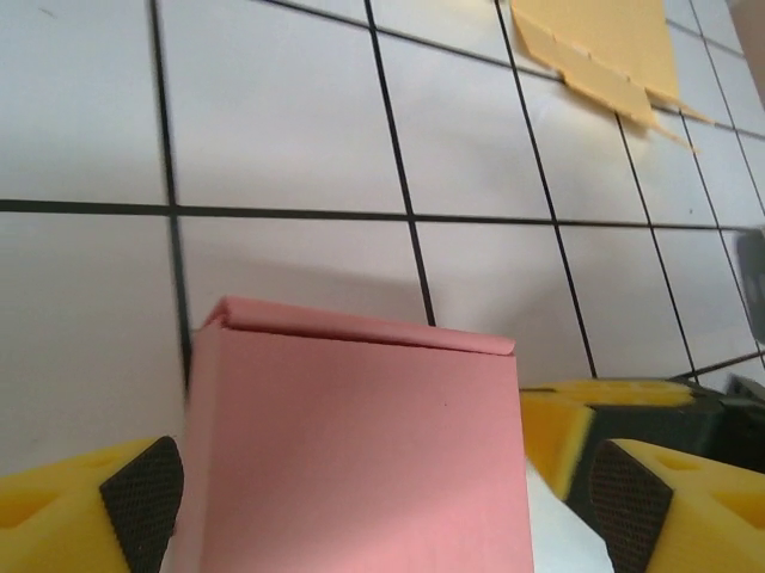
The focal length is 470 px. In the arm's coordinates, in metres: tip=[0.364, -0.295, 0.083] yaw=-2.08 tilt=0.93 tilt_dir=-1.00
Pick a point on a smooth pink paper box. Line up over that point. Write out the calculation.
Smooth pink paper box: at (354, 444)
Going straight down, the gripper lands at: (318, 458)
Gap right in the picture ≈ 0.011 m
Gap up in the picture ≈ 0.004 m
Picture right, in the arm's axes = (cos(yaw), sin(yaw)) = (cos(-2.08), sin(-2.08)) = (-0.487, -0.873)
Picture up, in the arm's axes = (-sin(yaw), cos(yaw)) = (0.873, -0.487)
Move = gap right × picture right + gap up × picture up = 0.011 × (-0.487, -0.873) + 0.004 × (0.873, -0.487) = (-0.002, -0.012) m
New position = tip + move = (0.364, -0.295) + (-0.002, -0.012) = (0.362, -0.307) m
Distance to move = √((-0.002)² + (-0.012)²) = 0.012 m
Lined up already (within 0.02 m)? 0.012 < 0.02, so yes
